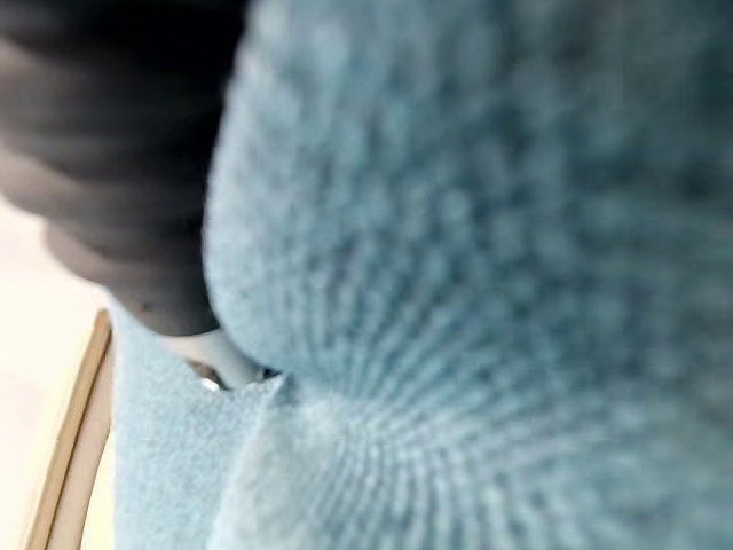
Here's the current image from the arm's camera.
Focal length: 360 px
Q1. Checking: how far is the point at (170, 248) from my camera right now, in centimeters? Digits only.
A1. 6.7

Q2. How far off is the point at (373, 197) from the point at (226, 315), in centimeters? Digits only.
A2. 3.8

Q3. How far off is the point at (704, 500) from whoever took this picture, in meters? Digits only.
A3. 0.041

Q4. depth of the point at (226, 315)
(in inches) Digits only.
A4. 2.8

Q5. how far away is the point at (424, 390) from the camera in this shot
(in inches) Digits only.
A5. 2.4

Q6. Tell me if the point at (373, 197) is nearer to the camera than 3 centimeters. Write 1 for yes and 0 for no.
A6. 0

